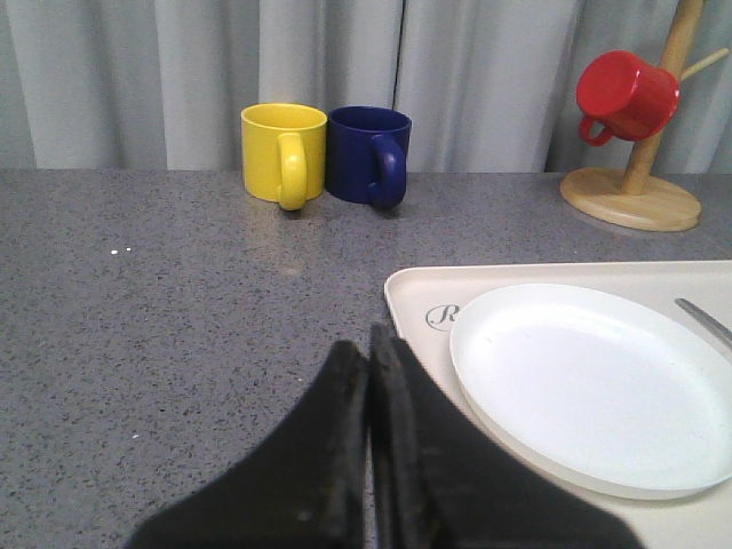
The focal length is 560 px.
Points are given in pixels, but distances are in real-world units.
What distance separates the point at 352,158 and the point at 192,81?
19.3 centimetres

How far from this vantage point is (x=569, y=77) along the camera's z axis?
0.670 metres

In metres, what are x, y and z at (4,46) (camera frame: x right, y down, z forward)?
(-0.365, -0.204, 0.568)

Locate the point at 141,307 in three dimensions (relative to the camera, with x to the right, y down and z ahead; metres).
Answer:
(-0.166, 0.043, 0.415)

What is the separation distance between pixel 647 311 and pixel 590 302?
1.54 inches

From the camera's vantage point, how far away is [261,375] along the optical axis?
1.181 ft

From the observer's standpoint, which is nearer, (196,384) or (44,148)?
(196,384)

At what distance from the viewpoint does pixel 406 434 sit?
83mm

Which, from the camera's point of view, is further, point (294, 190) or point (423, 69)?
point (423, 69)

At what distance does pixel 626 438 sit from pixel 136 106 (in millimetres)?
579

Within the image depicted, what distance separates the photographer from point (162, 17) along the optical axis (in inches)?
22.10

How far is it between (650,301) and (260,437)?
13.22 inches

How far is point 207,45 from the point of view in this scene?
589 millimetres

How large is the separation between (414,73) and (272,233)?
24.6cm

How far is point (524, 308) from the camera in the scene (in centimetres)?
43.4

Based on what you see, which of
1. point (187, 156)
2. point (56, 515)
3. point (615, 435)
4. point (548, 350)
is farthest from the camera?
point (187, 156)

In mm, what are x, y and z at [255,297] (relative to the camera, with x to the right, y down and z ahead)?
(-86, 38, 435)

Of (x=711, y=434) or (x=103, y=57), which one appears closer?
(x=711, y=434)

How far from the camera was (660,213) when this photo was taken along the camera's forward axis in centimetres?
60.1

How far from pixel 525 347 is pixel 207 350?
8.72 inches

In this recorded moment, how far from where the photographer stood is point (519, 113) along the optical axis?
67.1cm

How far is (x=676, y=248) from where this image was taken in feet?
1.824

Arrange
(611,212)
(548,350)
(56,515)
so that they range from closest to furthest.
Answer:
(56,515), (548,350), (611,212)
